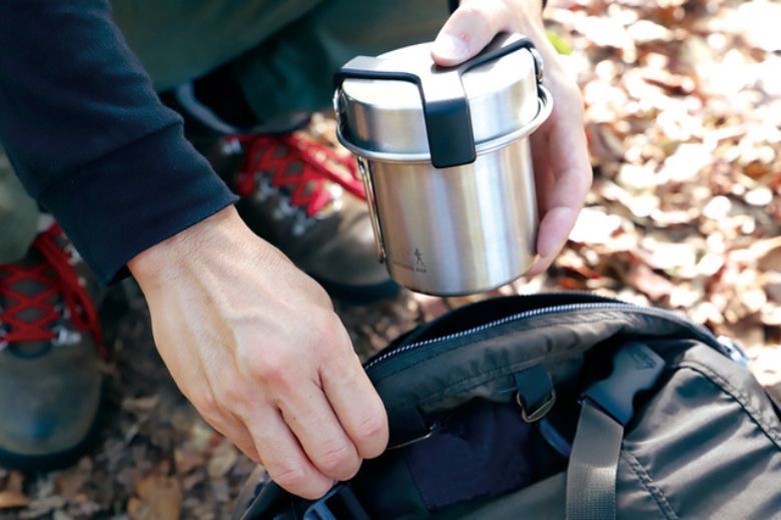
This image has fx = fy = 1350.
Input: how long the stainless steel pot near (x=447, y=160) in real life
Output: approximately 13.5 cm
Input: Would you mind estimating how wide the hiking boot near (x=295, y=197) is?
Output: approximately 9.6 cm
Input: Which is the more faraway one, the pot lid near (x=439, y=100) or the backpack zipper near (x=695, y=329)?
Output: the backpack zipper
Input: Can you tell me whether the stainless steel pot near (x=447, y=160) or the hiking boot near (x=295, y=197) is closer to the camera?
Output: the stainless steel pot
